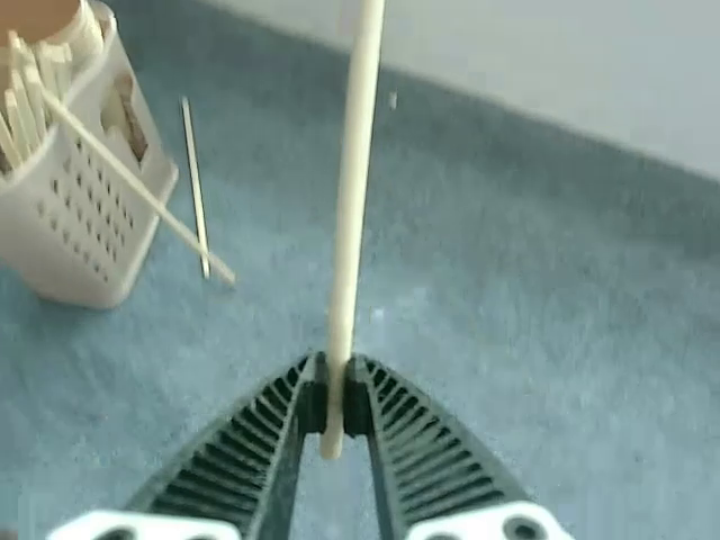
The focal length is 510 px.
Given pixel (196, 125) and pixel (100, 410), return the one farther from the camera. Pixel (196, 125).
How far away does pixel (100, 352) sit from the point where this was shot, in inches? 13.8 inches.
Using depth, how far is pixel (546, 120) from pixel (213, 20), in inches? 13.5 inches.
